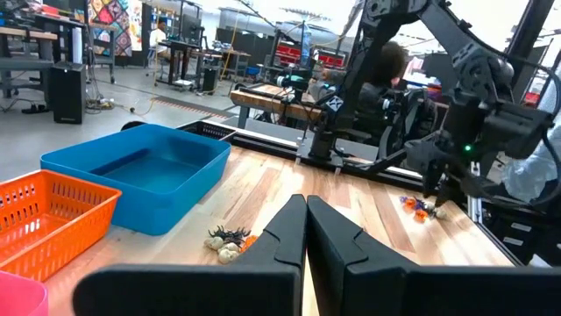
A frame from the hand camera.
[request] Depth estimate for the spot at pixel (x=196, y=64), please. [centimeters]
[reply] 521.2 cm
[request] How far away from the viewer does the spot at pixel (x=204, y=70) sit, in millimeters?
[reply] 5197 mm
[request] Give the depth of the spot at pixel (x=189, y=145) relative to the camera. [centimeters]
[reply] 58.0 cm
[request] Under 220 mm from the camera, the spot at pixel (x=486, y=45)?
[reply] no
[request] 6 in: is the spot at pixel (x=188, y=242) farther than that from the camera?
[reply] yes
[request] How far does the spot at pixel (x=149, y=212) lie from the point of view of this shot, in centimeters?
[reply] 35.4 cm
